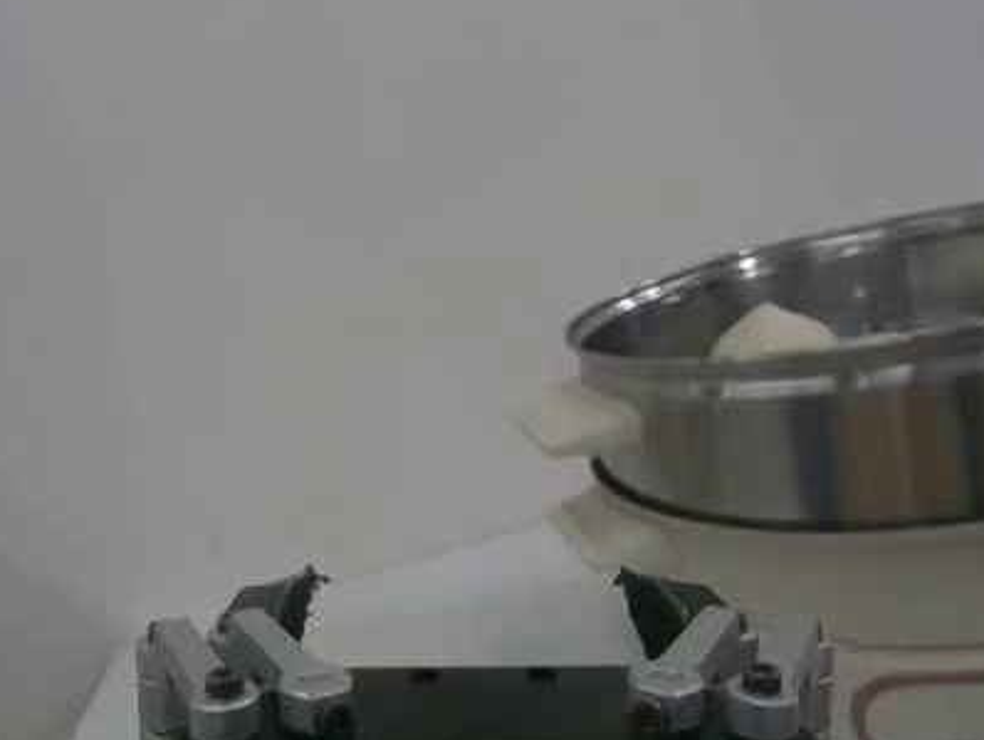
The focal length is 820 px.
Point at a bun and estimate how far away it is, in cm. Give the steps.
Pixel: (767, 327)
Endpoints: (720, 336), (820, 322)
Size in the image = √((820 − 720)² + (336 − 322)²) = 101 px
True size ≈ 5.5 cm
Distance = focal length × true size ÷ size in the image = 820 × 5.5 ÷ 101 = 44.7 cm
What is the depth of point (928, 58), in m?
0.692
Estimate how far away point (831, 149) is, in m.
0.703
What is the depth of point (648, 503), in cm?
34.5
